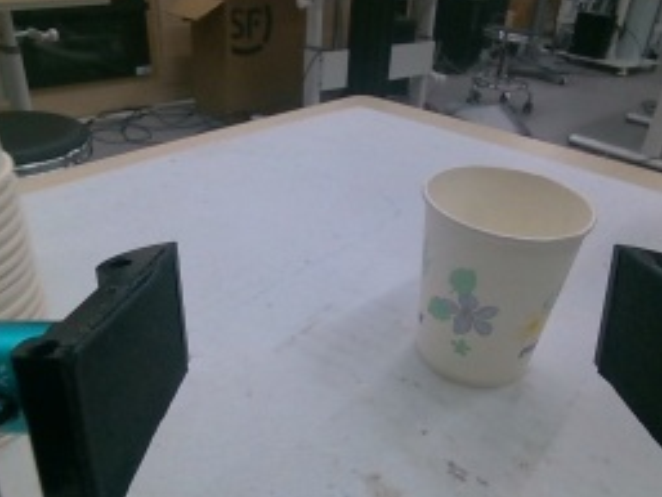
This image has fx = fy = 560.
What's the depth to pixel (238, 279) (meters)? 0.311
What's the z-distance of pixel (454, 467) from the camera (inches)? 8.1
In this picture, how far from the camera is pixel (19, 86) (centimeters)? 167.0
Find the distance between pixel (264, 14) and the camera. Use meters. 2.464
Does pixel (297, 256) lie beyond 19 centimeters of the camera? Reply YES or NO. YES
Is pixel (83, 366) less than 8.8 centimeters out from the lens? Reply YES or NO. YES
